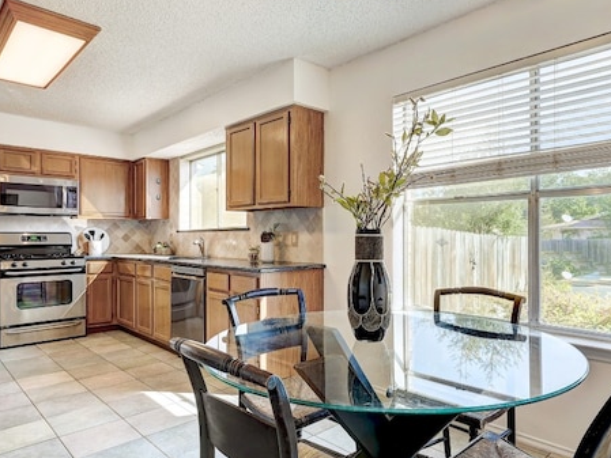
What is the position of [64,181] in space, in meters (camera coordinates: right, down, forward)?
(-2.85, -0.56, 5.39)

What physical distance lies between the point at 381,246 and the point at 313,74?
2166mm

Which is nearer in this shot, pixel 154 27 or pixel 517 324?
pixel 517 324

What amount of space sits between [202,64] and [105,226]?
3.28 meters

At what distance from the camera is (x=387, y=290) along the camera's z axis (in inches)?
75.3

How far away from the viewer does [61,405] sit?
121 inches

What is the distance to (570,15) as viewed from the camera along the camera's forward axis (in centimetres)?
221

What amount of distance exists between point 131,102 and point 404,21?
3.00 m

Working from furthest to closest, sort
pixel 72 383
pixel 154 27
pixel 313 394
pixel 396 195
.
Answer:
pixel 72 383
pixel 154 27
pixel 396 195
pixel 313 394

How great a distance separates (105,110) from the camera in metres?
4.87

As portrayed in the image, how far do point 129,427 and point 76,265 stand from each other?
3.02 meters

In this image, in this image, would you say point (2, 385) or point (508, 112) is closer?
point (508, 112)

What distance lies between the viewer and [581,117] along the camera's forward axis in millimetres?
2166

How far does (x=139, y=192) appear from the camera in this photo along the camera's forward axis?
584 cm

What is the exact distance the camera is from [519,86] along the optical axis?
2446mm

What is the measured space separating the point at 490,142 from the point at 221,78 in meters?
2.42

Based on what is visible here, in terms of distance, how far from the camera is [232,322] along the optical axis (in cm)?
221

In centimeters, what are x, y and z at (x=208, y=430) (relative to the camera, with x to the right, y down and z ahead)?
(-25, 53, 116)

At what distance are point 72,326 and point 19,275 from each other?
2.60 ft

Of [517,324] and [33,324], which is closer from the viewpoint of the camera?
[517,324]

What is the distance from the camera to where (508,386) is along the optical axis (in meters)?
1.25

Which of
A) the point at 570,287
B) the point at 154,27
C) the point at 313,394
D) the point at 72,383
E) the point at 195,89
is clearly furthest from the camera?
the point at 195,89

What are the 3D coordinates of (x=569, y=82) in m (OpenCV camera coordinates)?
(1.42, -0.79, 2.24)
